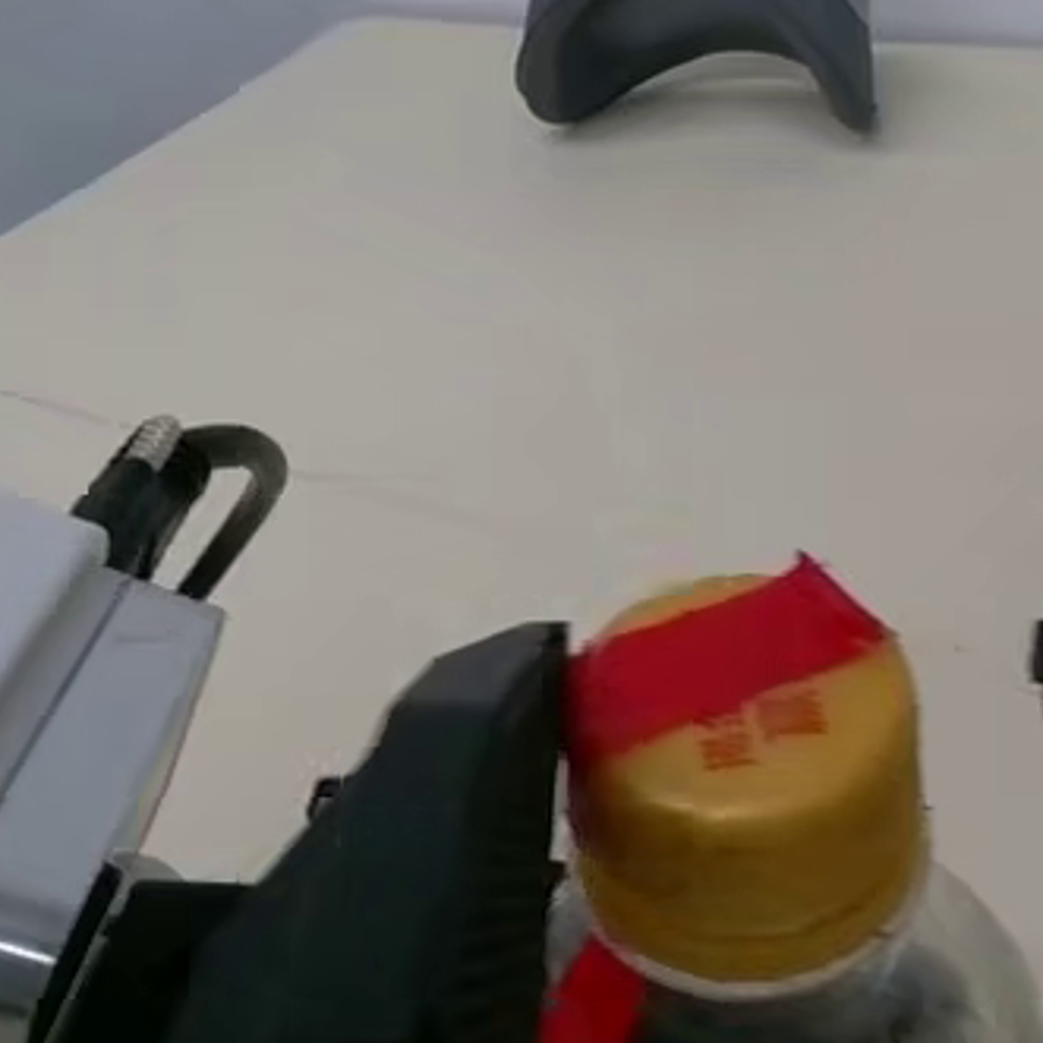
> Is the strip of image to the left of the yellow cap at x=751, y=842 wider than the strip to its right?
yes
> Facing the lens head-on, would the yellow cap at x=751, y=842 be off to your left or right?
left
